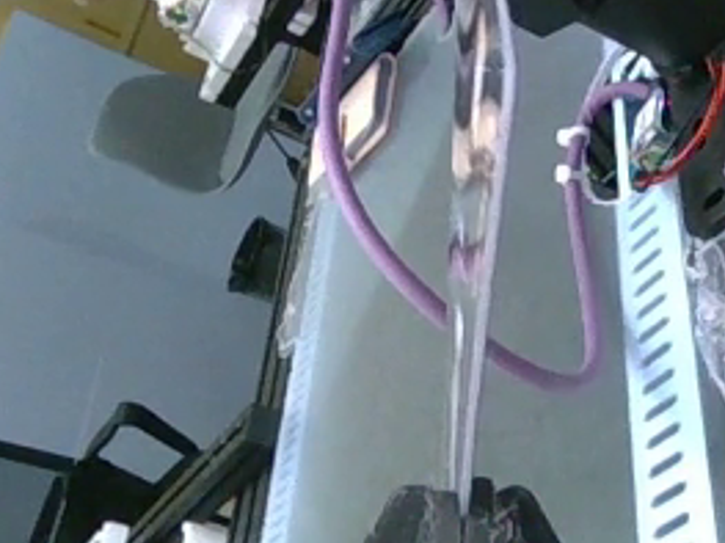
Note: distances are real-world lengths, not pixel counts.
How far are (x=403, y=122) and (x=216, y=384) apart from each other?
2.83 meters

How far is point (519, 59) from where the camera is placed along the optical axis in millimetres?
622

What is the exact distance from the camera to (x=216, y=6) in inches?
54.56

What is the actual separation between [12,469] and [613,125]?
2419mm

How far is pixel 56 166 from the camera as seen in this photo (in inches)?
136.92

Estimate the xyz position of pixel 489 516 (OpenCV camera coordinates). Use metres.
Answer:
(0.010, 0.018, 0.083)

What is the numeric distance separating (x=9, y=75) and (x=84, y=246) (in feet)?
1.97

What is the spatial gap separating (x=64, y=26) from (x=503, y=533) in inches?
145.10

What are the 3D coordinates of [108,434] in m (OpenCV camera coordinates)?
(-0.610, 0.388, 2.716)

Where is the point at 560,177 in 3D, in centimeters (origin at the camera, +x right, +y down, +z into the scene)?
(9.2, -4.3, 48.9)

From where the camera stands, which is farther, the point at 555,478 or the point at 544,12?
the point at 555,478

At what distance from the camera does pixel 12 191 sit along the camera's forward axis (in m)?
3.43

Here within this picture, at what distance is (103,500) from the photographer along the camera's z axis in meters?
2.64

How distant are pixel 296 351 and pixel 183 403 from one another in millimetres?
2729

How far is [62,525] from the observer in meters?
2.59

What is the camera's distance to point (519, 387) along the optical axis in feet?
1.60

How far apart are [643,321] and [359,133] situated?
43.4 centimetres

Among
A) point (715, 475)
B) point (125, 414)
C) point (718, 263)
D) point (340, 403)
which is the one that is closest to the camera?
point (715, 475)

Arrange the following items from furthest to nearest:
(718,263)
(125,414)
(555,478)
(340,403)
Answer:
(125,414), (340,403), (555,478), (718,263)

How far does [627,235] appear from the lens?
442mm

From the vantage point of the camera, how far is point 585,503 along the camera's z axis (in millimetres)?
411

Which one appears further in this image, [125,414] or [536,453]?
[125,414]

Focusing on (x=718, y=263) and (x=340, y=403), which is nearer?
(x=718, y=263)
